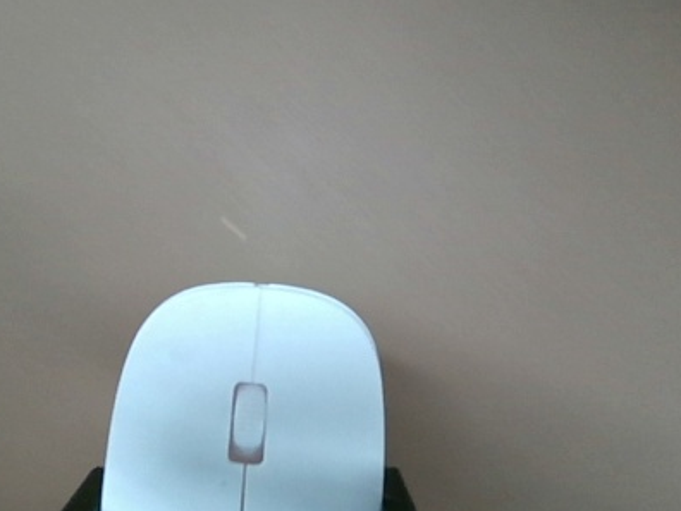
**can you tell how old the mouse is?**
No, its age can't be told from the photo.

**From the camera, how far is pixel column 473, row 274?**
Roughly 0.285 meters.

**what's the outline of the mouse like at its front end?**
It's a smooth, rounded curve with soft corners.

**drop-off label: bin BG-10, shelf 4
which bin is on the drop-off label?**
The label says bin BG-10.

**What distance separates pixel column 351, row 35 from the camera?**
0.284 meters or so.

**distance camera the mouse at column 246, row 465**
It's about 0.135 meters away.

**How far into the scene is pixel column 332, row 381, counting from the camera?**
That's 0.140 meters.

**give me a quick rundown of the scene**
A white computer mouse with a scroll wheel sits at the bottom of the view, partly cut off by the edge. Dark pieces, probably the gripper's, show on either side of it. The rest is a plain, brownish-grey surface with a small pale mark on it.

